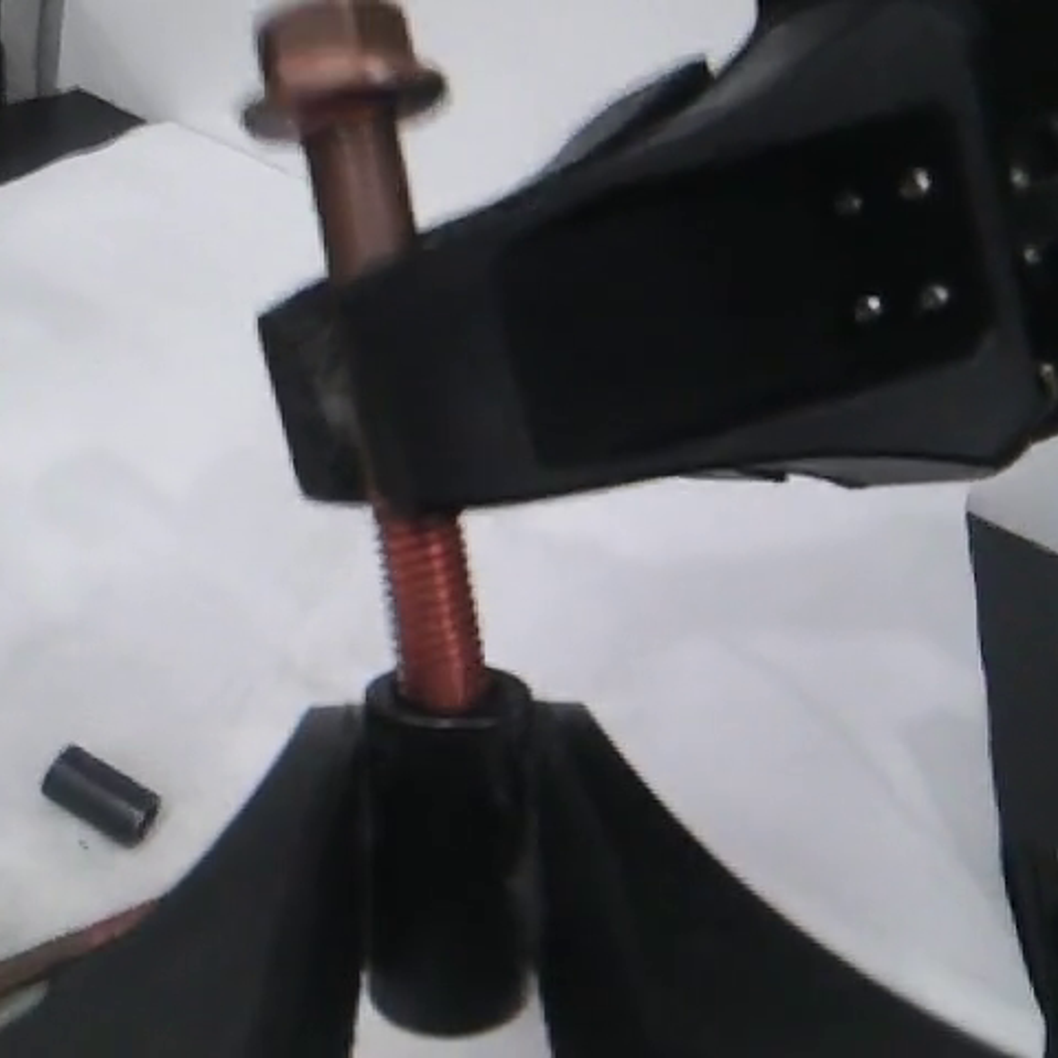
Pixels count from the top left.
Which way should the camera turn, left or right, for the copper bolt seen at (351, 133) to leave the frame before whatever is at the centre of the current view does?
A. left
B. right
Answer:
B.
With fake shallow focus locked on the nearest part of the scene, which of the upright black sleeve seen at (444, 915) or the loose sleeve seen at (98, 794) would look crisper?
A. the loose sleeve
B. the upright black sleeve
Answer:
B.
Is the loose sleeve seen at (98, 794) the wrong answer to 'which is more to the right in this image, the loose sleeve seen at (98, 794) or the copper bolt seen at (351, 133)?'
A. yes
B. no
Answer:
A.
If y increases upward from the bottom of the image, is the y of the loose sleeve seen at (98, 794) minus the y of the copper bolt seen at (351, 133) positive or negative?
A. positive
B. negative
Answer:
B.
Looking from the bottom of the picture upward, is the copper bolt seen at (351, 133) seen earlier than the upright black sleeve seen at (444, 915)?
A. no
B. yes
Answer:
A.
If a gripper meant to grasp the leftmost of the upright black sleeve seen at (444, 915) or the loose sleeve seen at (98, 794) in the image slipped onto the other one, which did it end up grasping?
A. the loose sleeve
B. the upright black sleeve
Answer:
B.
